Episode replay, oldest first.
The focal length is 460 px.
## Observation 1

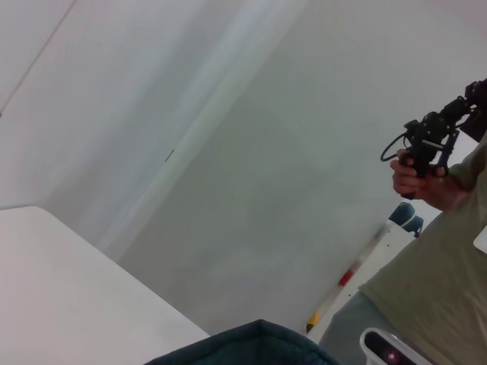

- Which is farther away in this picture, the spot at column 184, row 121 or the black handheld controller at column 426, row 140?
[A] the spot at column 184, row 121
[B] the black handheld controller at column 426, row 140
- A
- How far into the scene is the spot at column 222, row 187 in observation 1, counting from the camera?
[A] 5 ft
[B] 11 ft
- A
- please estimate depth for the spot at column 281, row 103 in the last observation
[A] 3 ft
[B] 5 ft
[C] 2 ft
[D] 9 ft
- B
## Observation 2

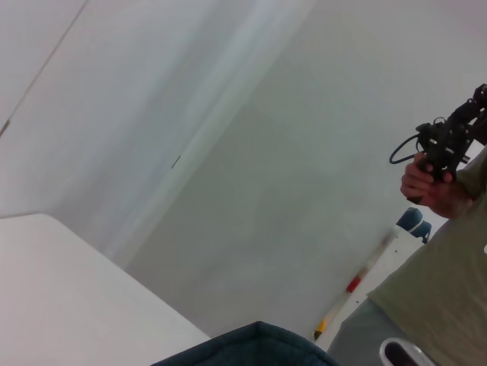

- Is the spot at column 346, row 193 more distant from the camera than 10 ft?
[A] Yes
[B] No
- B
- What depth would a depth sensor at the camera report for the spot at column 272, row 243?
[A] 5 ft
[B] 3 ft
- A
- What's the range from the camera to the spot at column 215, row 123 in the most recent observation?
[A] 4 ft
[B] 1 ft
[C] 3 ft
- A
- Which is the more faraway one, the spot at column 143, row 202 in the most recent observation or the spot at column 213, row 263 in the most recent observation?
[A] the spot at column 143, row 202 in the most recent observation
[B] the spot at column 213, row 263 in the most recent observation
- B
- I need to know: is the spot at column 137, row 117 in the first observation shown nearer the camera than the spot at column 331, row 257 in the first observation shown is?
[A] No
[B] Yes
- B
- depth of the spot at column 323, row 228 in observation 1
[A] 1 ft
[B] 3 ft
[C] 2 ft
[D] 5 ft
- D
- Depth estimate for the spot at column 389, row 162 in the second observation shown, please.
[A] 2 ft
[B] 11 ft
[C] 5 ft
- C
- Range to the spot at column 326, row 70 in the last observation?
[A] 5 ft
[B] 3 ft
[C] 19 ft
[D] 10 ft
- A
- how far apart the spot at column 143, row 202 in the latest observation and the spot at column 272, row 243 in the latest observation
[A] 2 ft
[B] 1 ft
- A
